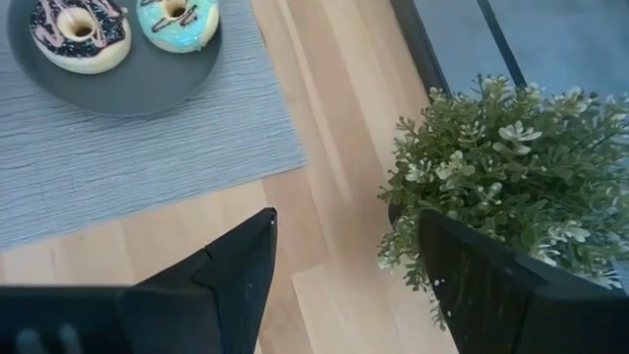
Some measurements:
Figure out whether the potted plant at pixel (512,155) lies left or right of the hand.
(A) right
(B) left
A
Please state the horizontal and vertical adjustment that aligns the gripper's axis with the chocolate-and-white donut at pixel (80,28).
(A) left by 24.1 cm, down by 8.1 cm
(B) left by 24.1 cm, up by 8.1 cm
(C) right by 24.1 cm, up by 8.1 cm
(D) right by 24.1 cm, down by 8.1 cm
B
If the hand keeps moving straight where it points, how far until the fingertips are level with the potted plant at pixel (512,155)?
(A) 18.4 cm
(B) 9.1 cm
B
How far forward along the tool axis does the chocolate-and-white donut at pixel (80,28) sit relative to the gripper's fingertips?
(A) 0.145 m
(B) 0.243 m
B
